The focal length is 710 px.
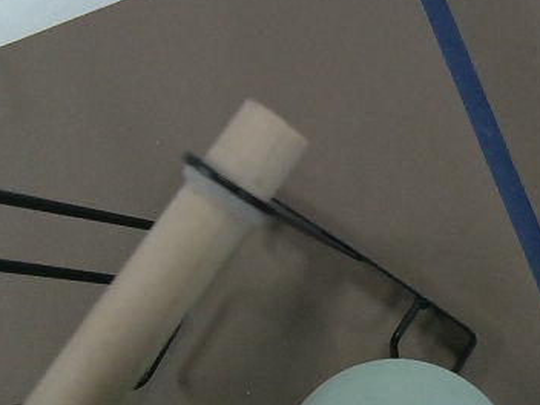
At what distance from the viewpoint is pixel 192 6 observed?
32.6 cm

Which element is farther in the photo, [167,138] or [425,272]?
[167,138]

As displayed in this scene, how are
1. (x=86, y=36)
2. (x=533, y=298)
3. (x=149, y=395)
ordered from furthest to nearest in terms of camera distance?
(x=86, y=36)
(x=149, y=395)
(x=533, y=298)

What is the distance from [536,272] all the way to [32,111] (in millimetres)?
231

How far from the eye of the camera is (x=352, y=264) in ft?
0.97

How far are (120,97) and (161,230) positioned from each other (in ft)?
0.69

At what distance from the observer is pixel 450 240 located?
29.1cm

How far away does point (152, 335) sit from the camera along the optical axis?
0.424 ft

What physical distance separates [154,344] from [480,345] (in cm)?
18.8

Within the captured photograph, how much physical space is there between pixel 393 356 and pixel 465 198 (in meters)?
0.07

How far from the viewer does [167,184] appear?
31.6 cm

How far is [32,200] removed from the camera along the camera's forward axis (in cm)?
32.4

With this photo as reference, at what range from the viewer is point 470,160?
0.965 feet

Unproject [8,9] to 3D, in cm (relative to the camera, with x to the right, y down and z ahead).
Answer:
(-16.3, -12.1, 46.5)

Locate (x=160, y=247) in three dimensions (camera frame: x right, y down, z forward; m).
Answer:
(-0.019, 0.008, 0.126)

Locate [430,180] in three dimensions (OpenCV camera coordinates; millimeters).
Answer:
(67, -9, 296)

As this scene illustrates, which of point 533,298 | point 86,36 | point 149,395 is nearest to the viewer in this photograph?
point 533,298

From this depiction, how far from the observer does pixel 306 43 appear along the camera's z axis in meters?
0.31

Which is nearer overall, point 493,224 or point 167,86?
point 493,224

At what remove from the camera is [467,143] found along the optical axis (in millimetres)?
296

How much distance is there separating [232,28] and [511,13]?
12.2 centimetres

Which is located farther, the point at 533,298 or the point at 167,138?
the point at 167,138

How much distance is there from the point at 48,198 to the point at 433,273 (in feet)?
0.56
